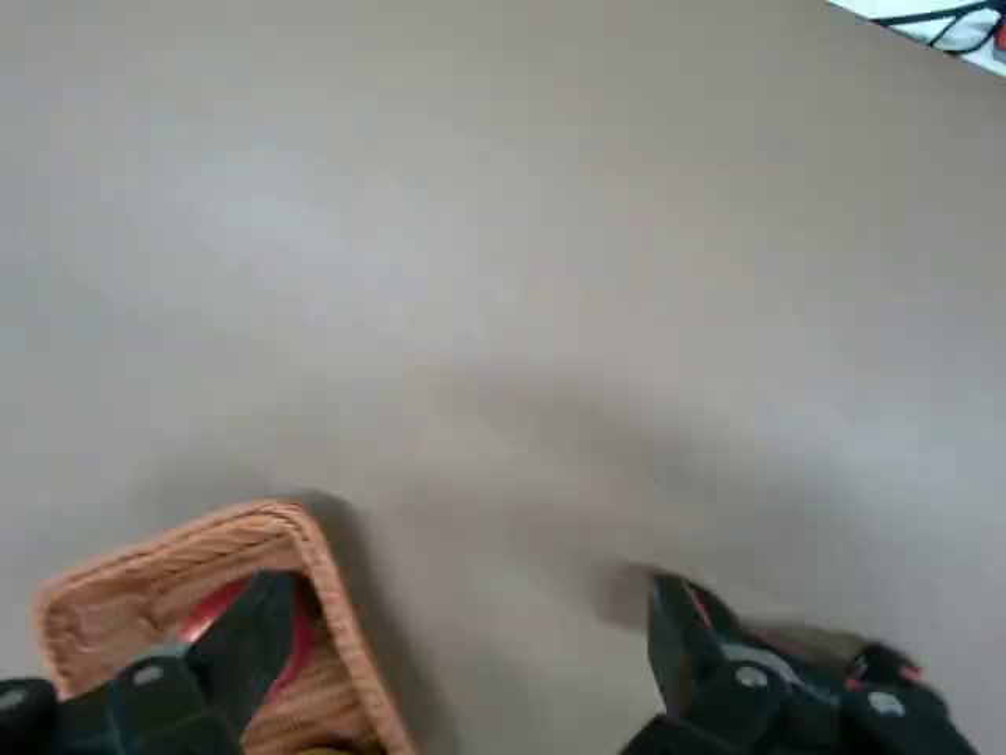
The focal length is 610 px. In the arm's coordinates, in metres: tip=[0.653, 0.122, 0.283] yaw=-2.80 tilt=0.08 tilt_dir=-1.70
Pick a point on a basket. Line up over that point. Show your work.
Basket: at (117, 606)
Spot straight below the gripper: (486, 435)
Gap right in the picture: about -0.256 m
Gap up in the picture: about -0.113 m
Picture right, in the arm's axes = (cos(yaw), sin(yaw)) = (cos(-2.80), sin(-2.80)) = (-0.942, -0.335)
Picture up, in the arm's axes = (-sin(yaw), cos(yaw)) = (0.335, -0.942)
Move = gap right * picture right + gap up * picture up = -0.256 * (-0.942, -0.335) + (-0.113) * (0.335, -0.942) = (0.203, 0.192) m
Target = tip + move = (0.653, 0.122) + (0.203, 0.192) = (0.856, 0.314) m
Length of the move = sqrt(0.203^2 + 0.192^2) = 0.279 m
Lined up already (within 0.02 m)? 0.279 >= 0.02, so no
